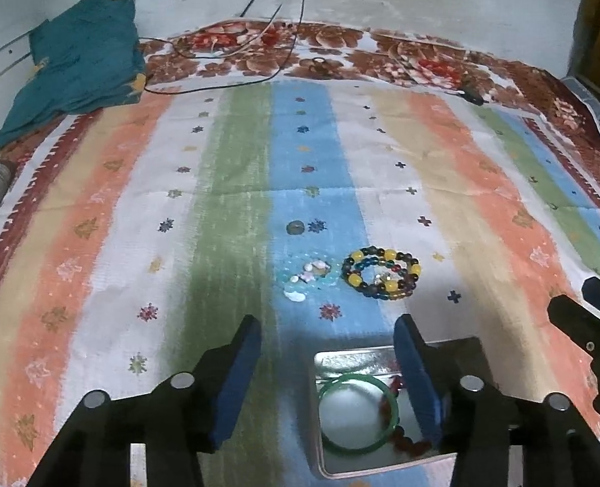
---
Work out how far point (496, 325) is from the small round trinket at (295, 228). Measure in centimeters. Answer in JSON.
{"answer_cm": 26.4}

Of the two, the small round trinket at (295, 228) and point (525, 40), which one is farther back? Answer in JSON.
{"answer": "point (525, 40)"}

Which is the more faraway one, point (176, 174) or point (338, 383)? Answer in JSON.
{"answer": "point (176, 174)"}

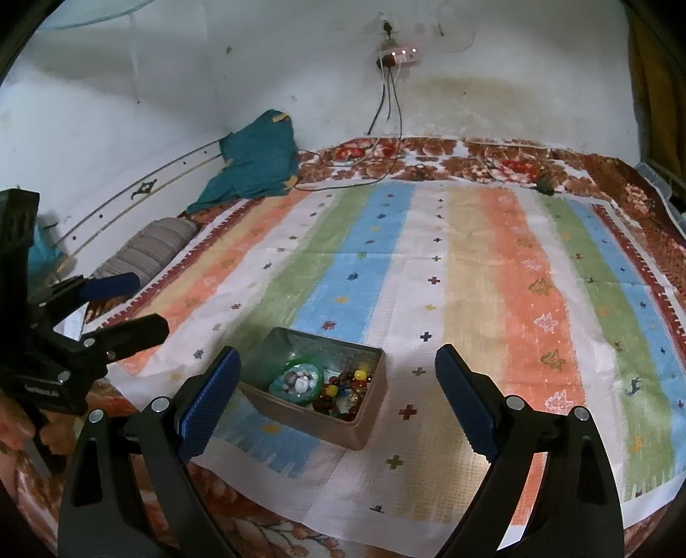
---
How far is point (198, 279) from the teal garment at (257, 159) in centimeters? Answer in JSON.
{"answer_cm": 65.0}

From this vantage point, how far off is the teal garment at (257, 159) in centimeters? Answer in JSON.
{"answer_cm": 97.5}

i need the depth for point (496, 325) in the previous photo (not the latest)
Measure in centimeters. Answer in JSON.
{"answer_cm": 29.1}

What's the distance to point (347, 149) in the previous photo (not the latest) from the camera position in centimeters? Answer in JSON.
{"answer_cm": 48.8}

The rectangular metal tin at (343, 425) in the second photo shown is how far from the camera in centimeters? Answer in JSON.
{"answer_cm": 19.8}

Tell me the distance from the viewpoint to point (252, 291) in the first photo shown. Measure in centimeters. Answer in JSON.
{"answer_cm": 31.3}

